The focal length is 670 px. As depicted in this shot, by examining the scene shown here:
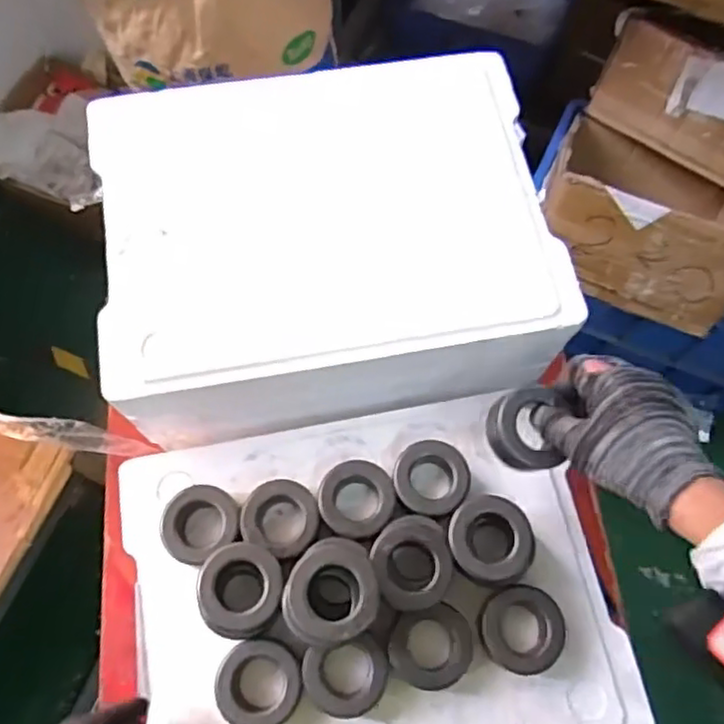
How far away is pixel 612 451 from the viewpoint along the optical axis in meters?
0.417

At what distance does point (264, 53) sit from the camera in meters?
1.074

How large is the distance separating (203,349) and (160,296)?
56 millimetres

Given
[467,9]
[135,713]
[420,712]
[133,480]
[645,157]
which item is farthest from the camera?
[467,9]

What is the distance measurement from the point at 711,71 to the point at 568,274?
0.702 m

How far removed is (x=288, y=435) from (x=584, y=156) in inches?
38.19

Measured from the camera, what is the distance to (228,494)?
0.534 metres

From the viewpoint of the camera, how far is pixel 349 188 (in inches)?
23.08

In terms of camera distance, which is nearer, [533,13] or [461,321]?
[461,321]

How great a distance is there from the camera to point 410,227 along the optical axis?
575 mm

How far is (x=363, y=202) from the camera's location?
58.3 cm

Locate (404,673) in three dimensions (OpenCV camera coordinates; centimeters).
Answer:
(3.1, 22.6, 48.3)

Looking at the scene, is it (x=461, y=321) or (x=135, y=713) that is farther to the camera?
(x=461, y=321)

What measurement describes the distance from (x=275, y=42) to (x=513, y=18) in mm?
797

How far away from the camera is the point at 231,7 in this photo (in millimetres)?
1011

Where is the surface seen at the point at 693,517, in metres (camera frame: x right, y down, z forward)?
(0.191, 0.090, 0.384)

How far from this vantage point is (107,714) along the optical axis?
0.445m

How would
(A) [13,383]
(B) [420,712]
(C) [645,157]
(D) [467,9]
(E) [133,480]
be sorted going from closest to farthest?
1. (B) [420,712]
2. (E) [133,480]
3. (C) [645,157]
4. (A) [13,383]
5. (D) [467,9]

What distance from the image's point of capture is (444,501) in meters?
0.526

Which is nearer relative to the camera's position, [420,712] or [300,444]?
[420,712]

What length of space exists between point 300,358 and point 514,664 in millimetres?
277

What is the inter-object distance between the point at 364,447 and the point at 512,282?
0.185 m

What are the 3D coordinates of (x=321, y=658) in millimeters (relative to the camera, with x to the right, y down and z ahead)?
(-29, 216, 485)
